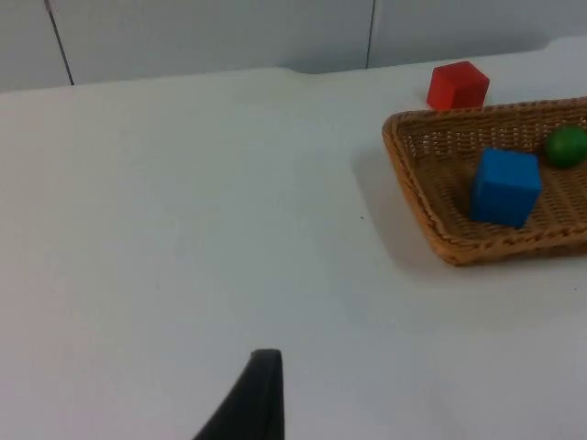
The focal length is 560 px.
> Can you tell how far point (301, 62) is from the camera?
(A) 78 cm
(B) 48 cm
A
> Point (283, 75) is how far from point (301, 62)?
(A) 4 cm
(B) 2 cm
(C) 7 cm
A
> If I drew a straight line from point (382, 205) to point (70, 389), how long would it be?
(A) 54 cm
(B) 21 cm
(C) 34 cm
C
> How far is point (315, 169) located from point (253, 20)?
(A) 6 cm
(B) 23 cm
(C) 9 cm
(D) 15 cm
B
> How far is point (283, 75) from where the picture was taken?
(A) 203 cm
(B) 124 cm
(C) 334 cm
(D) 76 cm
D
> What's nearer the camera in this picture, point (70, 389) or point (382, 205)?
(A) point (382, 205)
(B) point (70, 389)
B
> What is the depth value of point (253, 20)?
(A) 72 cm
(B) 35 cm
A
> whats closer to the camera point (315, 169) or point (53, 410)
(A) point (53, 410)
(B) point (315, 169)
A
